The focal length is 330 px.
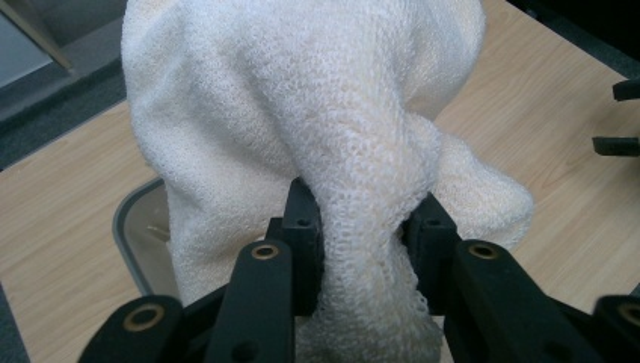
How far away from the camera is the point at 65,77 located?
1.215 metres

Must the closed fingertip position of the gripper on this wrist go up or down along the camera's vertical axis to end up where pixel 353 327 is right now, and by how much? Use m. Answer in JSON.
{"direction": "down", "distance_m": 0.027}

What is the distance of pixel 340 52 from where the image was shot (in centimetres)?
8.0

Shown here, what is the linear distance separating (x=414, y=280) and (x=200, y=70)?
80 mm

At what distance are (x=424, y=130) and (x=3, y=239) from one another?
52.0 centimetres

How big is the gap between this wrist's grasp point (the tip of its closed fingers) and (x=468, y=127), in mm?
385

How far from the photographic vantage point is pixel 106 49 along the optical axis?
4.181ft

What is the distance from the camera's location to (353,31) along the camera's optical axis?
8.3 centimetres

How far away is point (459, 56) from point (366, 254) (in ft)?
0.338

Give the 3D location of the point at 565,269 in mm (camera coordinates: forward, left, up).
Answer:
(362, -273, -98)

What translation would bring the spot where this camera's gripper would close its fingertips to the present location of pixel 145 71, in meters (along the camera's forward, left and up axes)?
(0.009, 0.075, 0.049)

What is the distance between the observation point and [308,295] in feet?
0.264

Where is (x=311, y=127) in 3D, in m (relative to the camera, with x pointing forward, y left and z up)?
(0.083, 0.002, 0.014)

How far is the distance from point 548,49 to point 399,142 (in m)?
0.551

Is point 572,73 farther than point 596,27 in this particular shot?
No

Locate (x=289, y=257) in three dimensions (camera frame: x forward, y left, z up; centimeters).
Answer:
(7.0, 0.7, -1.6)

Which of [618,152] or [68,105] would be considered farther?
[68,105]

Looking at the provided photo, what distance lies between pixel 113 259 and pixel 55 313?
0.260 feet

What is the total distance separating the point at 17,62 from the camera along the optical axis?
45.82 inches

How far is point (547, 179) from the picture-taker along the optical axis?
406 mm

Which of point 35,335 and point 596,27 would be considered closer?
point 35,335

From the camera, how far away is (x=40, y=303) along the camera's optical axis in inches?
14.48

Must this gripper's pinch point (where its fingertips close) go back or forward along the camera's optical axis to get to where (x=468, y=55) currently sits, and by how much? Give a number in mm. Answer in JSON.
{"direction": "forward", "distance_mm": 33}

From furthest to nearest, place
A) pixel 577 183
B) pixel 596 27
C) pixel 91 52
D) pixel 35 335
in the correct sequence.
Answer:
pixel 91 52
pixel 596 27
pixel 577 183
pixel 35 335

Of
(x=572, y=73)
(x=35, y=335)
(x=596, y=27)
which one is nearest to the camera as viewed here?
(x=35, y=335)

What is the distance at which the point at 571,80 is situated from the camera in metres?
0.462

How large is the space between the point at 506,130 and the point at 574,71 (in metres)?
0.153
